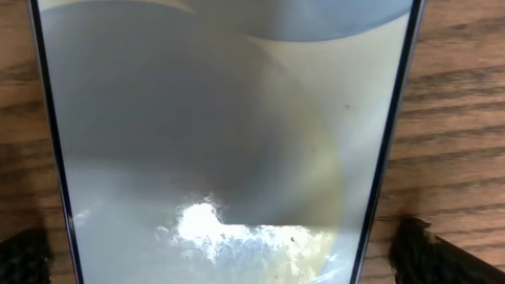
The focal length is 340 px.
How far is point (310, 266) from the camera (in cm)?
9.1
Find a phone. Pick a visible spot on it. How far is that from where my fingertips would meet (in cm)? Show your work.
Where the fingertips would meet: at (208, 246), depth ≈ 9.5 cm
Phone: at (225, 43), depth ≈ 7.1 cm
Forward = object depth - fingertip depth = 7.1 - 9.5 = -2.4 cm
Right of the fingertips ≈ 0.4 cm
Down from the fingertips ≈ -5.1 cm
Straight-line distance = sqrt(forward^2 + right^2 + down^2) = sqrt((-2.4)^2 + 0.4^2 + (-5.1)^2) = 5.7 cm
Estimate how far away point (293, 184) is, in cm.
8.3
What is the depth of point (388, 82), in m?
0.075
